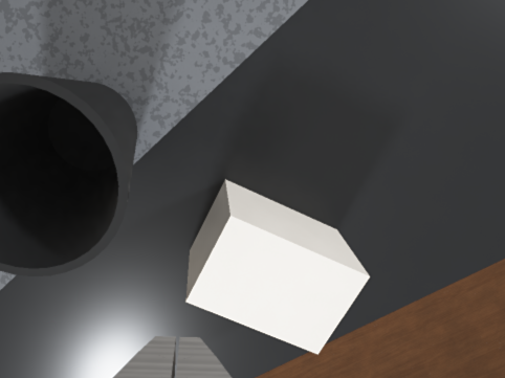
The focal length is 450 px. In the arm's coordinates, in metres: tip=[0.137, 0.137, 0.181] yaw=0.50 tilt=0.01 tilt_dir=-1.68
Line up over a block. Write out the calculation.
Block: at (272, 269)
Going straight down, the gripper lands at: (191, 201)
Error right in the picture ≈ 0.037 m
Error up in the picture ≈ -0.011 m
Picture right, in the arm's axes = (cos(yaw), sin(yaw)) = (cos(0.50), sin(0.50)) = (0.878, 0.479)
Picture up, in the arm's axes = (-sin(yaw), cos(yaw)) = (-0.479, 0.878)
Move = error right · picture right + error up · picture up = 0.037 · (0.878, 0.479) + (-0.011) · (-0.479, 0.878) = (0.038, 0.008) m
Goal = tip + move = (0.137, 0.137) + (0.038, 0.008) = (0.175, 0.145) m
Length of the move = √(0.038² + 0.008²) = 0.039 m
Already lined up (within 0.02 m)? 0.039 ≥ 0.02, so no
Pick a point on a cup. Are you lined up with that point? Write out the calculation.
Cup: at (26, 170)
Going straight down, the gripper lands at: (191, 201)
Error right in the picture ≈ -0.071 m
Error up in the picture ≈ 0.024 m
Picture right, in the arm's axes = (cos(yaw), sin(yaw)) = (cos(0.50), sin(0.50)) = (0.878, 0.479)
Picture up, in the arm's axes = (-sin(yaw), cos(yaw)) = (-0.479, 0.878)
Move = error right · picture right + error up · picture up = -0.071 · (0.878, 0.479) + 0.024 · (-0.479, 0.878) = (-0.074, -0.013) m
Goal = tip + move = (0.137, 0.137) + (-0.074, -0.013) = (0.063, 0.124) m
Length of the move = √((-0.074)² + (-0.013)²) = 0.075 m
Lined up (within 0.02 m)? 0.075 ≥ 0.02, so no
